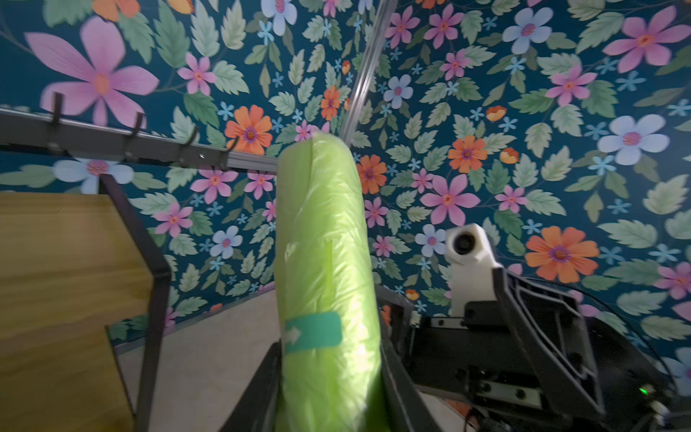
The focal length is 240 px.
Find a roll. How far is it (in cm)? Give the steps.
Pixel: (325, 243)
Edge pixels: (275, 281), (372, 281)
Size in the image = 372 - 275 = 97 px
Actual size: about 3.5 cm
Distance from the camera = focal length * actual size / size in the image = 240 * 3.5 / 97 = 8.7 cm
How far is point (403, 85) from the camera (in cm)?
71.6
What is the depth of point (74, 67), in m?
0.312
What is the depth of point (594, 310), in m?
0.527
